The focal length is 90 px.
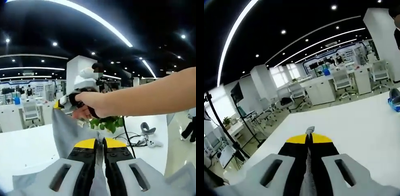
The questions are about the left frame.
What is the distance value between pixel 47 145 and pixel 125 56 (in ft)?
13.796

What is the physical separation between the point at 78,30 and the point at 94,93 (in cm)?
272.8

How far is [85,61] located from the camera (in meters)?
3.427

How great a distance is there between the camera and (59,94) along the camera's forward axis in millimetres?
3258

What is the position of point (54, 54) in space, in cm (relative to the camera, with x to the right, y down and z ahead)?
(-190.8, -187.0, 302.6)

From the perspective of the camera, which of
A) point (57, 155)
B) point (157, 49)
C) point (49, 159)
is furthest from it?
point (157, 49)

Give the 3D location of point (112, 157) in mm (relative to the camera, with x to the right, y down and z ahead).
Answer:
(13, 55, 65)

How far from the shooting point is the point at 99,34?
2238 millimetres

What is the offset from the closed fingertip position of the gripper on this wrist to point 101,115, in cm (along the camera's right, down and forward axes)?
(0.3, -0.8, 10.0)

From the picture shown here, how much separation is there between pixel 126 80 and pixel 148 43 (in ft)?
6.967

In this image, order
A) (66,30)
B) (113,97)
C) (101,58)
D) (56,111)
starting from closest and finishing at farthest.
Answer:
(113,97) → (56,111) → (66,30) → (101,58)

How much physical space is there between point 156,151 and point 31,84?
666.7 centimetres

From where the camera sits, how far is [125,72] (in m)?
1.901

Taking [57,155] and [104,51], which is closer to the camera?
[57,155]

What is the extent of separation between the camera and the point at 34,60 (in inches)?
129.27

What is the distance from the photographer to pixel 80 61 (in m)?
3.305

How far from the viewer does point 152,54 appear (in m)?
3.072

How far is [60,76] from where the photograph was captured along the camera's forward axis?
18.054 ft

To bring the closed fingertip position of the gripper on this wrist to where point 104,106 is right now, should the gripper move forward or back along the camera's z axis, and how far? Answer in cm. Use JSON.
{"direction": "forward", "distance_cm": 7.7}

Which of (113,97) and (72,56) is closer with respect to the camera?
(113,97)

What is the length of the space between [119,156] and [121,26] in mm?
2800

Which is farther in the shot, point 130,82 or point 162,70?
point 162,70

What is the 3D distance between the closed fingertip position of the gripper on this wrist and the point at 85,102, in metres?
0.120

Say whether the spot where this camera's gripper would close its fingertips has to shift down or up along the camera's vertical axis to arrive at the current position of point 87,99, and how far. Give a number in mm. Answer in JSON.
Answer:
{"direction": "up", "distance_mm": 48}

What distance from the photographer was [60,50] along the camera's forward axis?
9.555 feet

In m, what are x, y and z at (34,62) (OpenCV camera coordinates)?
(-3.511, -1.904, 3.511)

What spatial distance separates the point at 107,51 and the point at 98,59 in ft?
2.670
